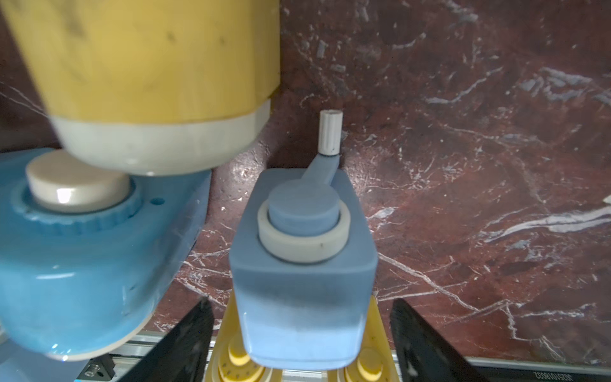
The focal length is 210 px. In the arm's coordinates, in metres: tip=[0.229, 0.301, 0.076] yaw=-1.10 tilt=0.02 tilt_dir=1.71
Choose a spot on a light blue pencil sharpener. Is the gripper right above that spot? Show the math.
Light blue pencil sharpener: pixel (304, 264)
Where the gripper would land: (301, 310)
Error right in the image ≈ 0.001 m
Error up in the image ≈ 0.034 m
Image right, in the arm's axes = (cos(yaw), sin(yaw)) = (cos(-1.10), sin(-1.10)) = (0.454, -0.891)
Image up, in the arm's axes = (-sin(yaw), cos(yaw)) = (0.891, 0.454)
Move = error right × image right + error up × image up = 0.001 × (0.454, -0.891) + 0.034 × (0.891, 0.454) = (0.031, 0.015) m
Goal = tip + move = (0.229, 0.301) + (0.031, 0.015) = (0.260, 0.316) m
Length of the move = √(0.031² + 0.015²) = 0.034 m
Lined up (within 0.02 m)? 0.034 ≥ 0.02, so no
